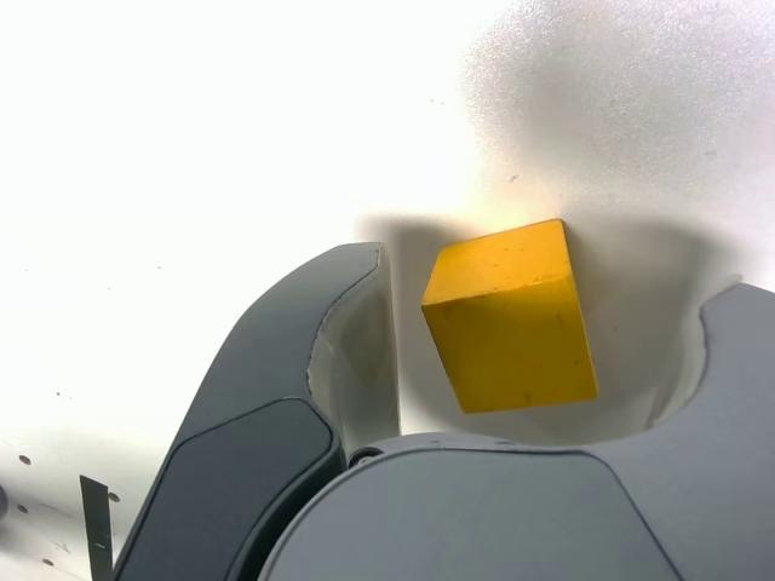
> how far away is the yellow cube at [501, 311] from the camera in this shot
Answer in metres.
Its depth is about 0.123 metres.
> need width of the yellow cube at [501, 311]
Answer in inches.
Looks like 1.5 inches.
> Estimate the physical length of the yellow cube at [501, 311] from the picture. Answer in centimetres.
Best guess, 5.4 centimetres.
